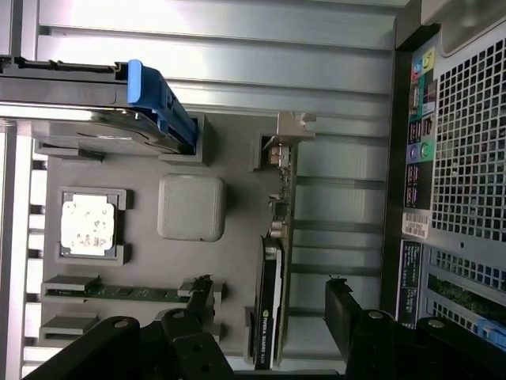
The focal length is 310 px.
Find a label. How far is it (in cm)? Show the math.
Pixel: (415, 223)
Endpoints: (414, 235), (416, 214)
Size in pixels = sqrt((416 - 414)**2 + (235 - 214)**2) = 21 px
Actual size ~ 1.7 cm
Depth = focal length * actual size / size in pixels = 310 * 1.7 / 21 = 25.1 cm
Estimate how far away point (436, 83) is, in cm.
23.0
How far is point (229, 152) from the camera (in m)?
0.276
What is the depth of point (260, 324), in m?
0.203
